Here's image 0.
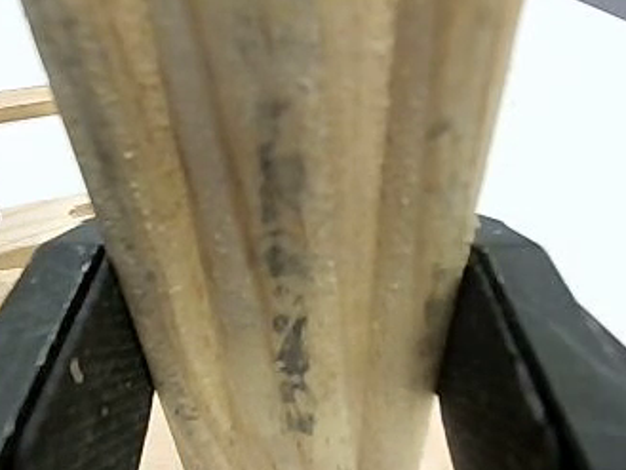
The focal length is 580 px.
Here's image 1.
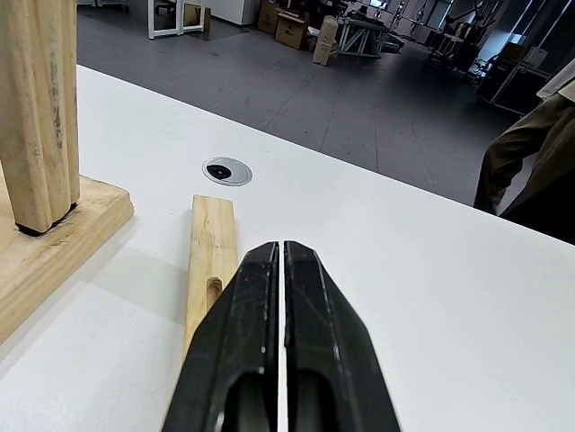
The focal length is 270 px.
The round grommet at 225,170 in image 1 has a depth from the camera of 12.9 in.
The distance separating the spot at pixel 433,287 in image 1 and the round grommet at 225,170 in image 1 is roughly 10.2 in.
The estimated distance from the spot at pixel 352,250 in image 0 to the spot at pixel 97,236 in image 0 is 1.3 in.
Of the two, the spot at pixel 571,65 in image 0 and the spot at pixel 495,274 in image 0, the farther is the spot at pixel 571,65 in image 0.
